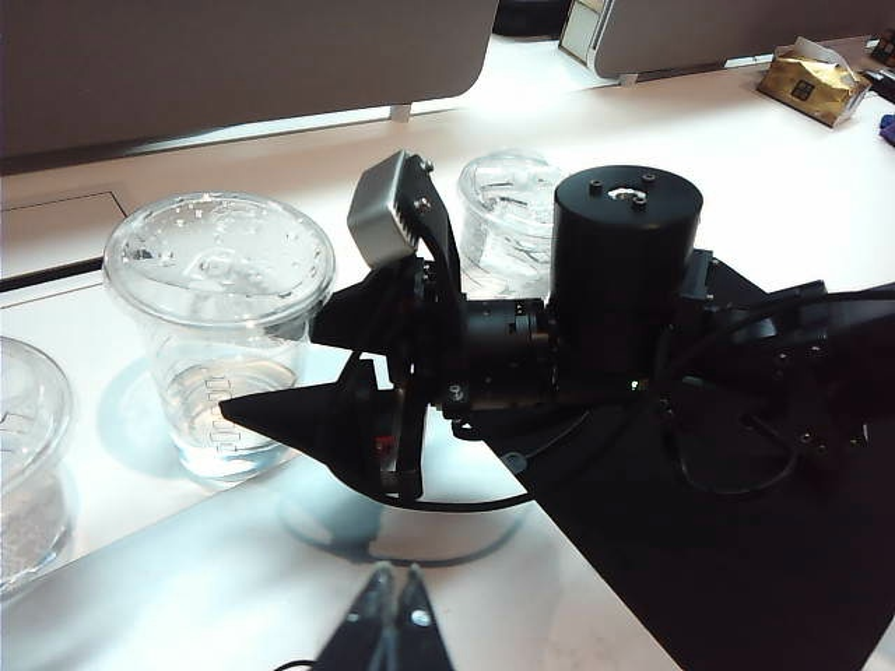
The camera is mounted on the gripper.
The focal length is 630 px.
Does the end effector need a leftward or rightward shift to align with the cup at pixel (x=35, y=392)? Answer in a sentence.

Relative to the end effector, the cup at pixel (x=35, y=392) falls on the left.

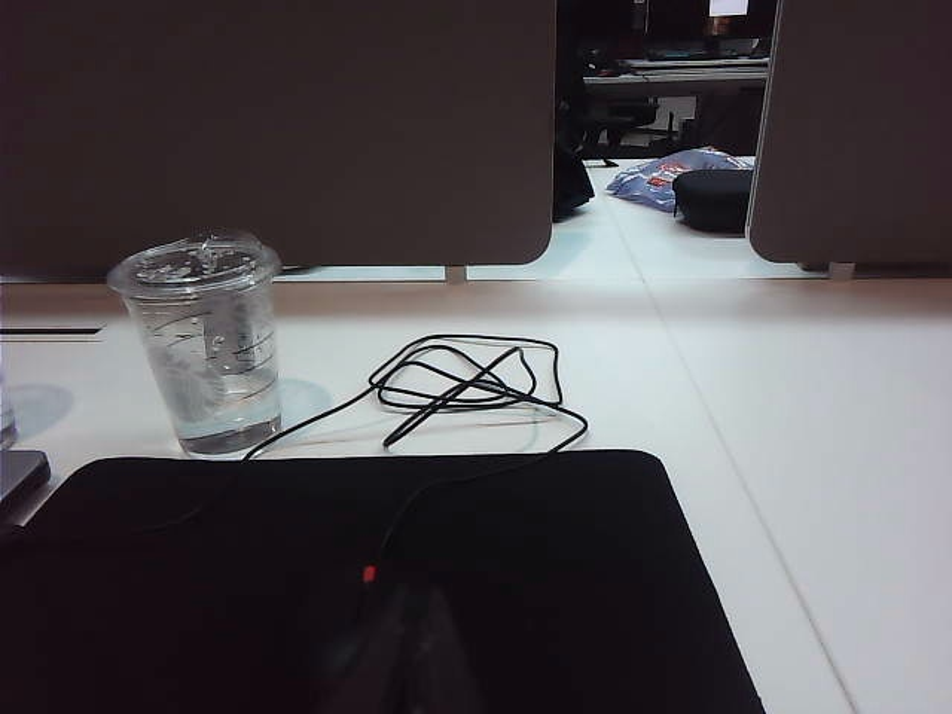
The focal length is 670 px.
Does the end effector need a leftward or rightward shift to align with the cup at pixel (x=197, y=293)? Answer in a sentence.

Relative to the end effector, the cup at pixel (x=197, y=293) falls on the left.

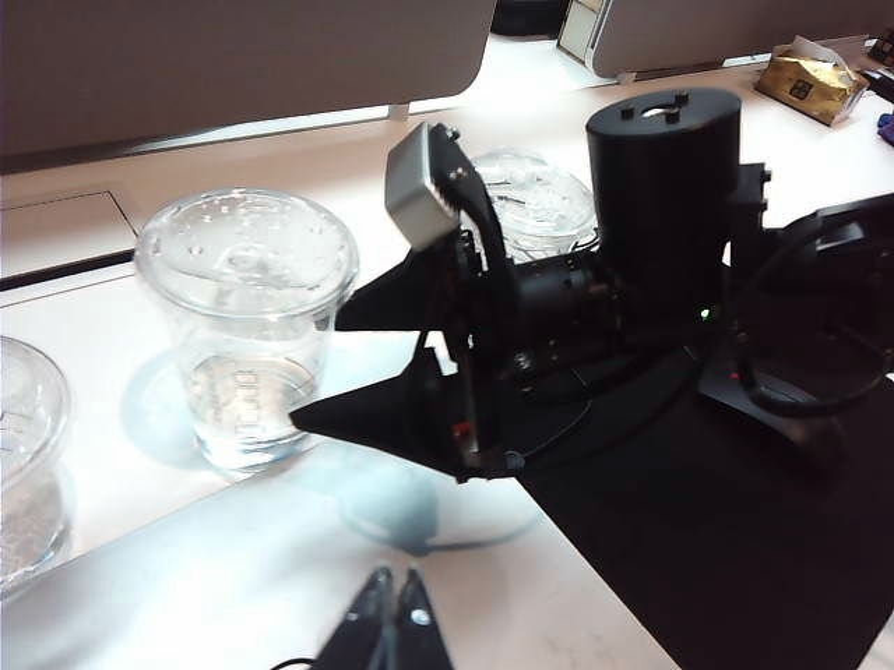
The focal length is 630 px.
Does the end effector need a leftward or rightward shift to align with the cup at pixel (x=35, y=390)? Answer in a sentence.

Relative to the end effector, the cup at pixel (x=35, y=390) falls on the left.

